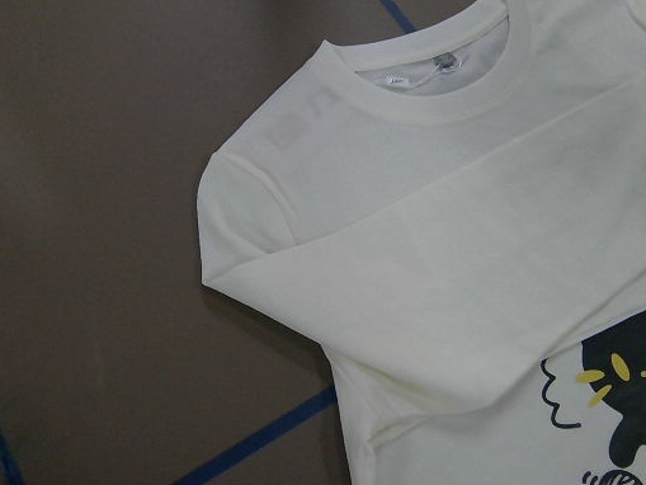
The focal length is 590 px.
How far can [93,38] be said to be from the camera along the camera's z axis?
450 millimetres

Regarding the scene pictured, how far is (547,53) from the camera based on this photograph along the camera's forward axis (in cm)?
49.3

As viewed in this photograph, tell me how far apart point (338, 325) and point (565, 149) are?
0.753ft

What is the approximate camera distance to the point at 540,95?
1.559ft

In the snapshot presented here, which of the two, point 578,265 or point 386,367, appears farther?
point 578,265

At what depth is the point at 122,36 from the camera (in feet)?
1.49

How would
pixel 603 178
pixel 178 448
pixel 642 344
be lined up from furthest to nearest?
pixel 603 178, pixel 642 344, pixel 178 448

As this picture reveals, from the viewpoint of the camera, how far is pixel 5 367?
0.35 meters

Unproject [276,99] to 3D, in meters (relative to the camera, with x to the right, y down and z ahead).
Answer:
(-0.035, -0.107, 0.446)

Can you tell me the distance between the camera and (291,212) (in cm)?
41.2

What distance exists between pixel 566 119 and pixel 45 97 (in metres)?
0.39

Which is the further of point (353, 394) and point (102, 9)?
point (102, 9)

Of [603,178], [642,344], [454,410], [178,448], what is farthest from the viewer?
[603,178]

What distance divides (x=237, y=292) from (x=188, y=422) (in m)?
0.09

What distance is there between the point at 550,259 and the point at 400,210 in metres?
0.11

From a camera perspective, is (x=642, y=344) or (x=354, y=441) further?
(x=642, y=344)

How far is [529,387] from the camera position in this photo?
1.262 ft

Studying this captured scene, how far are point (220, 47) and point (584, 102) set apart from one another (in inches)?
11.47

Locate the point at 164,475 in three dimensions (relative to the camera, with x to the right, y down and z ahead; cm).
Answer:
(-9.3, 13.6, 34.0)

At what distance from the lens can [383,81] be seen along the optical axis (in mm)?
463

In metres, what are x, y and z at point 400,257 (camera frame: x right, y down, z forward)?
(0.053, 0.010, 0.409)

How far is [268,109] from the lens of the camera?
1.450 feet

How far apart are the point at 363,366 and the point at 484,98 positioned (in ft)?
0.78
